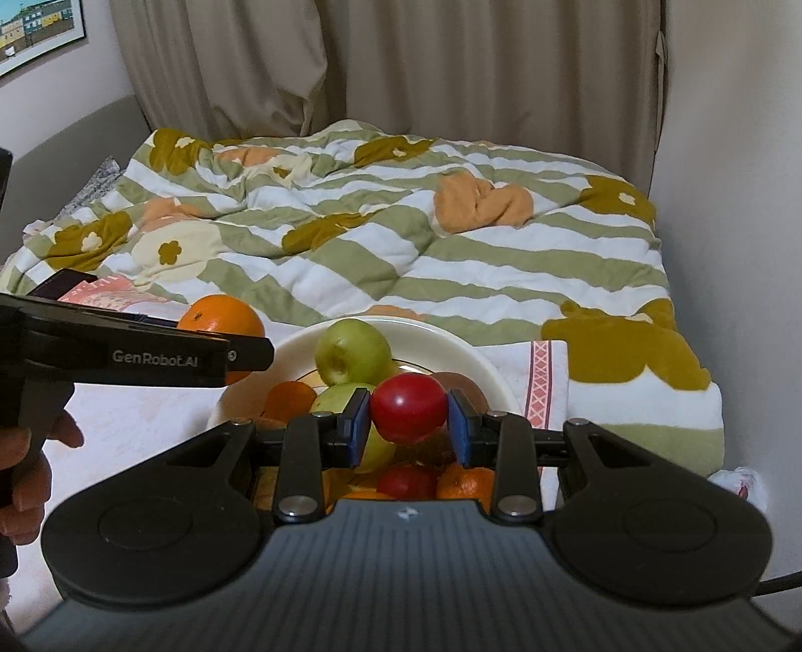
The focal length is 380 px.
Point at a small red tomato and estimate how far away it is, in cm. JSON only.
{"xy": [410, 403], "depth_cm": 13.0}
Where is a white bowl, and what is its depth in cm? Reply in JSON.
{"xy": [430, 347], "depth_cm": 26.4}
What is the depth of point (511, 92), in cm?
105.6
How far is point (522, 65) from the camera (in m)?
0.978
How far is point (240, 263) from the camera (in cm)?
71.2
